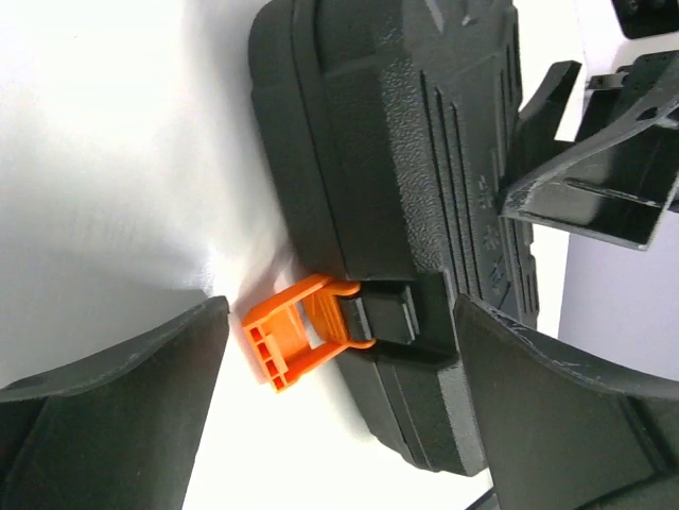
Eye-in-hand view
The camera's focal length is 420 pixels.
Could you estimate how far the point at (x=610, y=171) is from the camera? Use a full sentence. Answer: As far as I can tell, the point at (x=610, y=171) is 0.221 m from the camera.
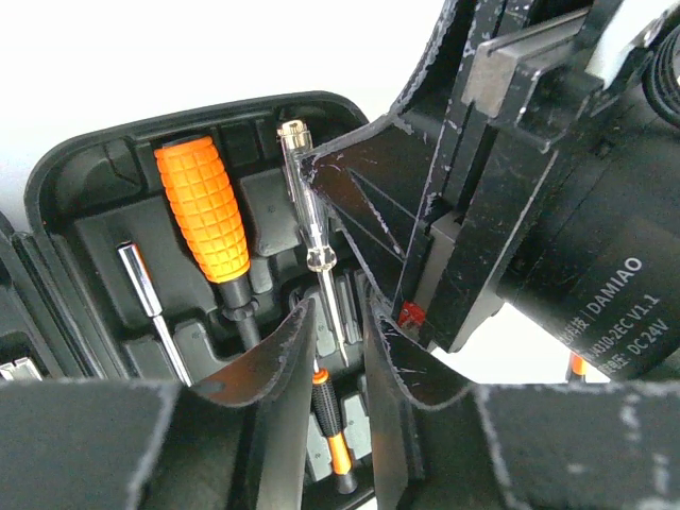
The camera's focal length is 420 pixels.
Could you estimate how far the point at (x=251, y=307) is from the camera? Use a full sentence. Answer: As far as I can tell, the point at (x=251, y=307) is 0.195 m from the camera.
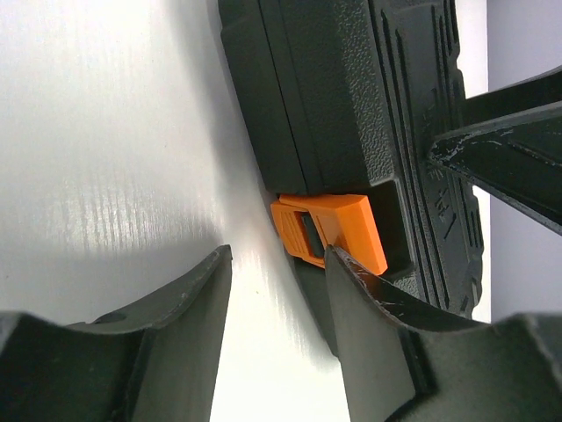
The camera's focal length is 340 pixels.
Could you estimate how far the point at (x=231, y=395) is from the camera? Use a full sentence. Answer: As far as I can tell, the point at (x=231, y=395) is 0.172 m from the camera.
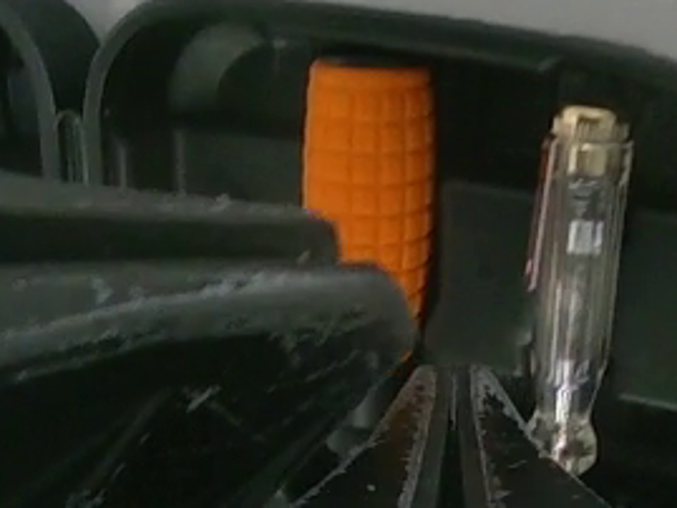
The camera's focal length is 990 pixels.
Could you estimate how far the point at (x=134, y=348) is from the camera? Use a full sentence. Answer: As far as I can tell, the point at (x=134, y=348) is 0.108 m from the camera.
